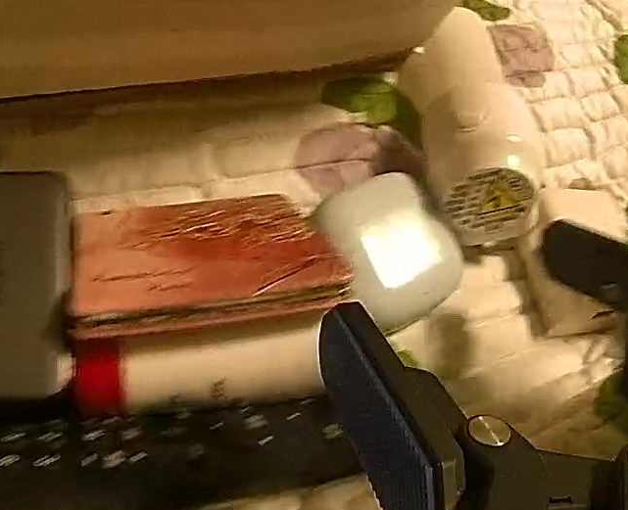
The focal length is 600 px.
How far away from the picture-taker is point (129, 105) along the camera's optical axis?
7.72 inches

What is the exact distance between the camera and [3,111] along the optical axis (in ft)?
0.562

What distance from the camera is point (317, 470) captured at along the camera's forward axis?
0.464 feet

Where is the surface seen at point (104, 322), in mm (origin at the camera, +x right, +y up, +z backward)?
(-48, -17, -135)

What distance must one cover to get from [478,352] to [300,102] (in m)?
0.114

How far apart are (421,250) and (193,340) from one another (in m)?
0.081

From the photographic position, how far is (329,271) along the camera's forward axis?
0.156m

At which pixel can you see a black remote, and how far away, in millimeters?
[117,458], 127 millimeters

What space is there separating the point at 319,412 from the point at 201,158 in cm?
9.7

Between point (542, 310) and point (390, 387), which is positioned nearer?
point (390, 387)

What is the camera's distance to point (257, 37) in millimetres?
168

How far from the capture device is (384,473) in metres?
0.094

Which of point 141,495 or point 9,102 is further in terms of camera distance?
point 9,102

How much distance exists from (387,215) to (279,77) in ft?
0.230

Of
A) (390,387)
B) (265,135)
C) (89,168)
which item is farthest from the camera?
(265,135)

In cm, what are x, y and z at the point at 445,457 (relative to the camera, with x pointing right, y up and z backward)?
(2.0, -2.9, -8.2)

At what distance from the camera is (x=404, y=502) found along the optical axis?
0.087 metres

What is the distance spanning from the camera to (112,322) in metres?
0.136
